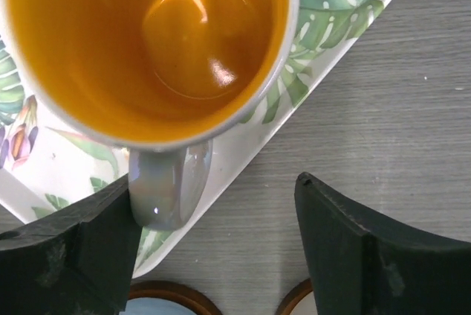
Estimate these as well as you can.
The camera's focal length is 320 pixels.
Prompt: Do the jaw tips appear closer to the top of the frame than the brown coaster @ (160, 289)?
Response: Yes.

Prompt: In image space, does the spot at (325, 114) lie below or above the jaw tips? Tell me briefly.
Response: The spot at (325, 114) appears above the jaw tips in the image.

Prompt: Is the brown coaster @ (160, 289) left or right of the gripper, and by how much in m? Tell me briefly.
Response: Roughly 0.047 m to the left for the brown coaster @ (160, 289).

